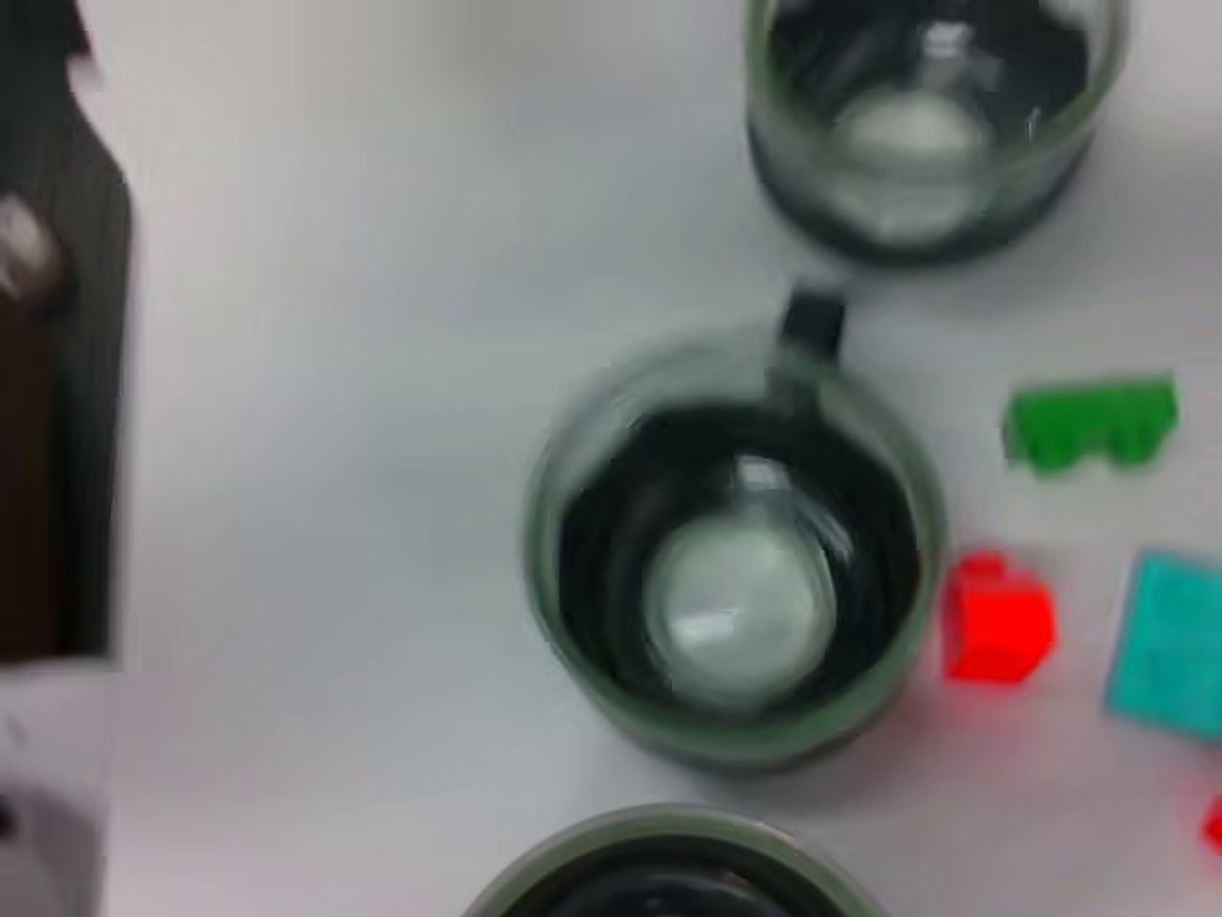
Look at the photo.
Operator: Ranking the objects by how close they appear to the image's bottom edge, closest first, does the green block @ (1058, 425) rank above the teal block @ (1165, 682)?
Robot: no
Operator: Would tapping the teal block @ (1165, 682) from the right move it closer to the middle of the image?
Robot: yes
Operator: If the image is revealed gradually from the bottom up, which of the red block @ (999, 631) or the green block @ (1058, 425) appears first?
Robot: the red block
